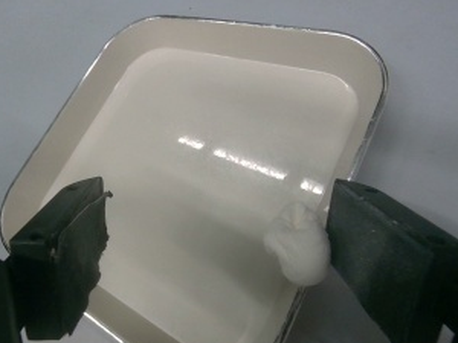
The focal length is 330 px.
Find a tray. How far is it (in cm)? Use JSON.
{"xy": [217, 116], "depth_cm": 16.7}
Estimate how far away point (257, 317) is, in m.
0.123
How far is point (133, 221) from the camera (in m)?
0.160
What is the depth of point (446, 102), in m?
0.130
